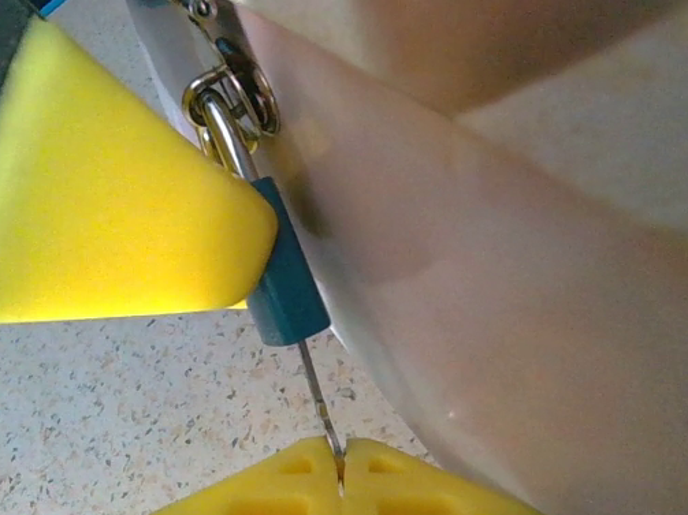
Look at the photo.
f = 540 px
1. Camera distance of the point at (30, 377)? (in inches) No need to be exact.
9 in.
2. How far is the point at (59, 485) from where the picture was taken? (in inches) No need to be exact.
8 in.
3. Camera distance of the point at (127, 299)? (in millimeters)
64 mm.
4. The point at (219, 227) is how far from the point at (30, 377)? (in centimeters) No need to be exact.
21 cm.
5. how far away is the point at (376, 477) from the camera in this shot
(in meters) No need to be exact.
0.08 m.
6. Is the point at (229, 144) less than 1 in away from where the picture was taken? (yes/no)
No.
